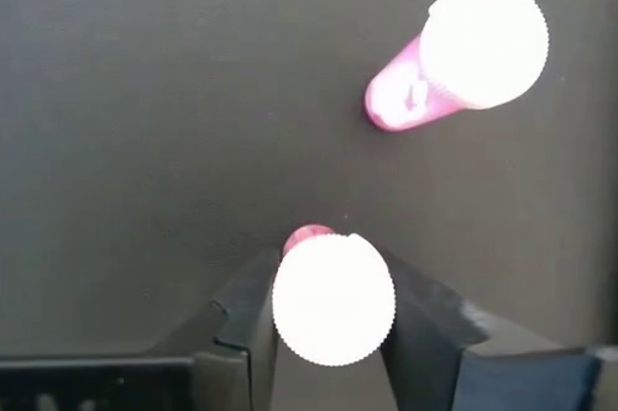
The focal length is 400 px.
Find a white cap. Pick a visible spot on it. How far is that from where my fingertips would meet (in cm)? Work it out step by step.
Where the fingertips would meet: at (334, 272), depth ≈ 10.9 cm
White cap: at (335, 301), depth ≈ 7.7 cm
Forward = object depth - fingertip depth = 7.7 - 10.9 = -3.2 cm
Right of the fingertips ≈ -0.3 cm
Down from the fingertips ≈ 0.0 cm
Total distance = √(forward² + right² + down²) = √((-3.2)² + (-0.3)² + 0.0²) = 3.2 cm
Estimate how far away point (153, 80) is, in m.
0.138
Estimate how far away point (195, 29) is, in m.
0.138
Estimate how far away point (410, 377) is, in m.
0.077
